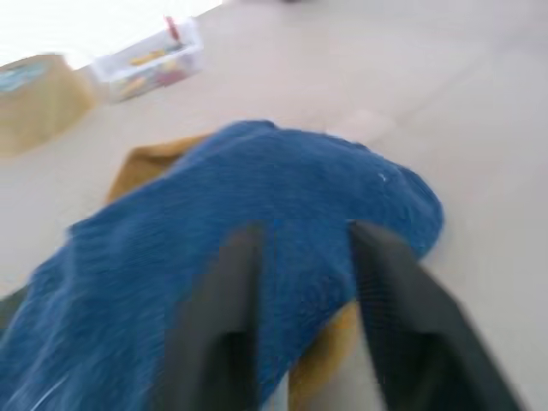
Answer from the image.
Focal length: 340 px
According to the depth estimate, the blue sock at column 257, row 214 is 11.6 cm from the camera.
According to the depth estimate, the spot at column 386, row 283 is 6.9 cm from the camera.
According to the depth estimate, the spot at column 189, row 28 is 38.3 cm from the camera.
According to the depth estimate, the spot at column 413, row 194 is 14.0 cm from the camera.
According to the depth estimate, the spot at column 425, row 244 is 13.9 cm from the camera.
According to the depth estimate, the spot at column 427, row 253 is 14.7 cm from the camera.
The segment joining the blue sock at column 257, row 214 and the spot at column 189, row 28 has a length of 35.1 cm.
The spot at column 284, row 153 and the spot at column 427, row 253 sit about 7.7 cm from each other.
